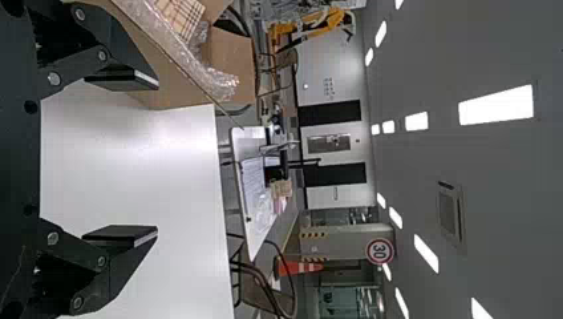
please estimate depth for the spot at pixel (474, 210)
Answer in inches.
130.8 in
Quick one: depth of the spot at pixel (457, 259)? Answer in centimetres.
390.9 cm
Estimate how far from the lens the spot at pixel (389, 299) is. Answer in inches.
351.5 in
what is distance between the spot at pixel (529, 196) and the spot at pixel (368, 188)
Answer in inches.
310.2 in
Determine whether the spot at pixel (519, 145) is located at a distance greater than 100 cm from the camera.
yep
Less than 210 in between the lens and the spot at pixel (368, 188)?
nope
